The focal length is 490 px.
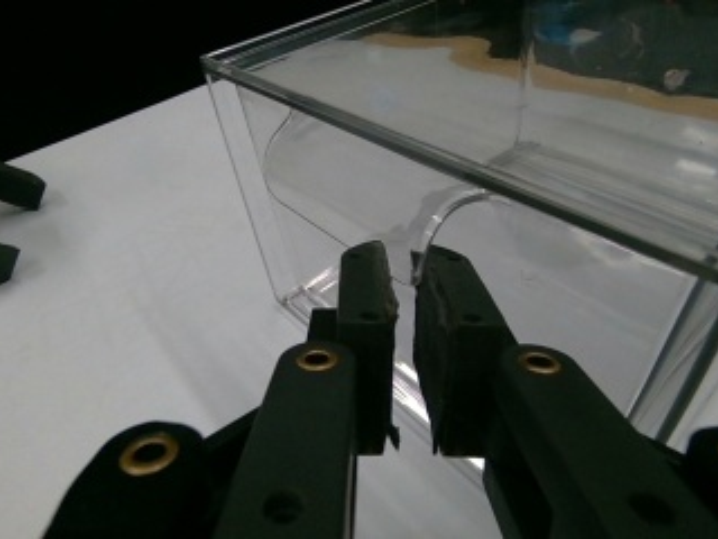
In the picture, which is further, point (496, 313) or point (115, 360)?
point (115, 360)

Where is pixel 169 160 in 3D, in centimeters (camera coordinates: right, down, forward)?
(-13.8, -7.9, 35.4)

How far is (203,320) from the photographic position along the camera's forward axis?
0.229 m

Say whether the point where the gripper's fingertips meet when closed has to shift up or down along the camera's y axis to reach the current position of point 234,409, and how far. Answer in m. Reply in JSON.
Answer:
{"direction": "down", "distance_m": 0.046}

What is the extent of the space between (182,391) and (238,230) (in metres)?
0.108

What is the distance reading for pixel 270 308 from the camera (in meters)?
0.229

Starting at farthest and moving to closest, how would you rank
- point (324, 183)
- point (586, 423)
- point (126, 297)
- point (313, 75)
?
point (126, 297) → point (313, 75) → point (324, 183) → point (586, 423)

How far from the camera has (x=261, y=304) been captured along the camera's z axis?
0.232 metres

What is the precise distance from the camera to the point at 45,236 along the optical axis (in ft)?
0.976

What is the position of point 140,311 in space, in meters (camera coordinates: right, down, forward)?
(-0.107, 0.020, 0.238)

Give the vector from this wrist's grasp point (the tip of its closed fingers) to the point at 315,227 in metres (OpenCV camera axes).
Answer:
(-0.025, -0.023, 0.060)

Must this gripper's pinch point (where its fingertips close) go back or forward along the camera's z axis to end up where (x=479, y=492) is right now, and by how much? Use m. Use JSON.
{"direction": "forward", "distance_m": 0.044}

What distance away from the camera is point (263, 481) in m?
0.051

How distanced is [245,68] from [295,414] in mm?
126

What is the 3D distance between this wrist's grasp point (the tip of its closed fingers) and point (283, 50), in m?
0.101

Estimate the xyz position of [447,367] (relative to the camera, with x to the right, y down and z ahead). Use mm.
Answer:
(15, 16, 80)

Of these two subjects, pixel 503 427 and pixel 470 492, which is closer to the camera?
pixel 503 427

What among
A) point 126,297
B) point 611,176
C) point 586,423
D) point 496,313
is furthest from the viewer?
point 611,176

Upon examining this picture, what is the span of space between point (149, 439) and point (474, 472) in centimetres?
12.8

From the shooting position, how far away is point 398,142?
0.088m

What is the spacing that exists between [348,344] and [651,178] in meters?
0.265

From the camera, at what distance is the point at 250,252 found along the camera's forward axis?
0.262 m

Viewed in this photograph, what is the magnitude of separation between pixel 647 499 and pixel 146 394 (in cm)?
19.3

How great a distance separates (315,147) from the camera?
13.3 centimetres

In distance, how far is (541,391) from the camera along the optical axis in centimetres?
6.6

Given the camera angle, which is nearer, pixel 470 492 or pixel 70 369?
pixel 470 492

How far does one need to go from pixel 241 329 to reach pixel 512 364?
0.168 meters
